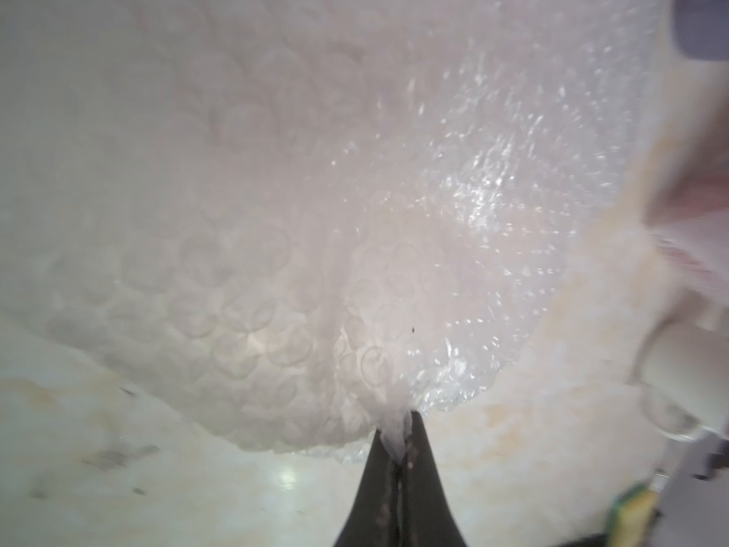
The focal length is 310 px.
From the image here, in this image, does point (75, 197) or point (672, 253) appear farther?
point (672, 253)

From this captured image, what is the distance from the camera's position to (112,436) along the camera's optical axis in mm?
162

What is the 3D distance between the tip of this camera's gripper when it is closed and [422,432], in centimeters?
1.5

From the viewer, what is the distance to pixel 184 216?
0.435 ft

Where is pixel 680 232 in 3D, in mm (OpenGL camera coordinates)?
(262, 31, -228)

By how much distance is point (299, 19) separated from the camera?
11.8 centimetres

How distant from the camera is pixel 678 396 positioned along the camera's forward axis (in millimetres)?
287

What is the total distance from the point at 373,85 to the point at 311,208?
5.7 cm

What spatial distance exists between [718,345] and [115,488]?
50.0cm

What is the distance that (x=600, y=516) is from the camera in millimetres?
450

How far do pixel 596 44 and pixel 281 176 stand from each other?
18.6 centimetres

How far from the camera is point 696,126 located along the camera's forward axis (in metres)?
0.222

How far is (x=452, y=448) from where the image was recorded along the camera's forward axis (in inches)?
10.17

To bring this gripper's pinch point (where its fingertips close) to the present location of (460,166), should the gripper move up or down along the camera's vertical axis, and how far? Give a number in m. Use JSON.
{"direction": "up", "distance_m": 0.098}

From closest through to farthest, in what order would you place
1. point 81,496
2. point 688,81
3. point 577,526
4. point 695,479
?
point 81,496 < point 688,81 < point 577,526 < point 695,479

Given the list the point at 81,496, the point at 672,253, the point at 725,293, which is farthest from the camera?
the point at 672,253

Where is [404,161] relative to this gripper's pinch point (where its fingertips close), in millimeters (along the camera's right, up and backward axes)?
(10, 98, -47)

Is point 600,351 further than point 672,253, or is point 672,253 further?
point 600,351

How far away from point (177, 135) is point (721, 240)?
35.1cm

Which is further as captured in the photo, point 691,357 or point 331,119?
point 691,357

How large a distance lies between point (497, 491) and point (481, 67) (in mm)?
358

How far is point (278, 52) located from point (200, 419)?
169mm

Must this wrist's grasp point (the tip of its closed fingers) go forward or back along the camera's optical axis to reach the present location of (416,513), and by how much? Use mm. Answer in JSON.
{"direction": "back", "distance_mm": 35}

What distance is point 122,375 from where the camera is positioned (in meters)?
0.152

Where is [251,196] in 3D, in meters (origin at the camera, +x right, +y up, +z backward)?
(-0.048, 0.031, -0.136)

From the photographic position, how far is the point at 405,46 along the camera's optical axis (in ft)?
0.421

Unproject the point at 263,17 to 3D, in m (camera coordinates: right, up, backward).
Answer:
(-0.037, 0.089, -0.115)
